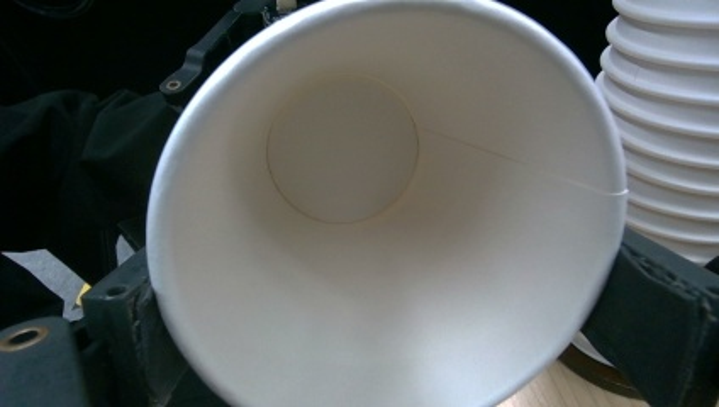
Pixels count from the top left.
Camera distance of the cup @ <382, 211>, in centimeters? 14.1 centimetres.
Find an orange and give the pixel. I'd need a view that shows the orange, and this one doesn't.
